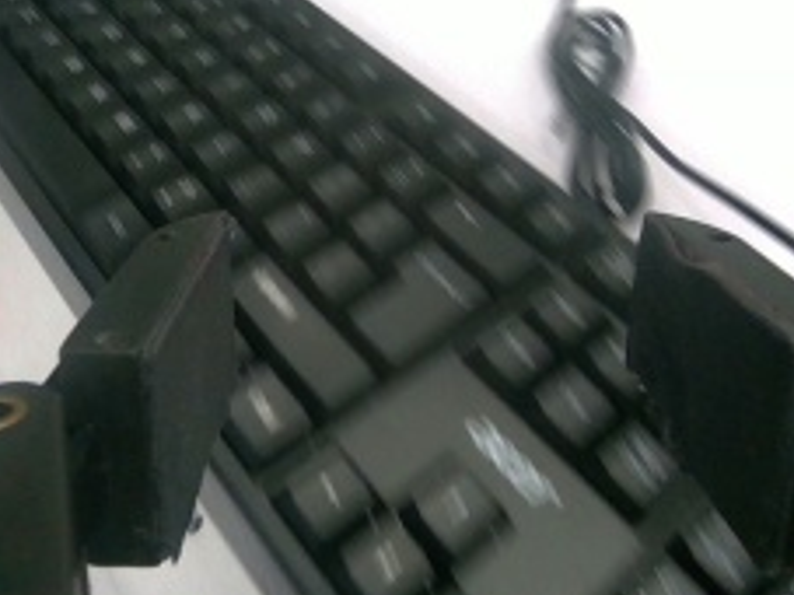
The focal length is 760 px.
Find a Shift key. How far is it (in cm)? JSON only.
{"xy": [320, 358], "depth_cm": 18.3}
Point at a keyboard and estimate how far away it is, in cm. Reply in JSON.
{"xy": [473, 505], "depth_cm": 16.1}
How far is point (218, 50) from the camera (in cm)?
27.0
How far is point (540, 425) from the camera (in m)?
0.175
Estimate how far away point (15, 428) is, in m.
0.066
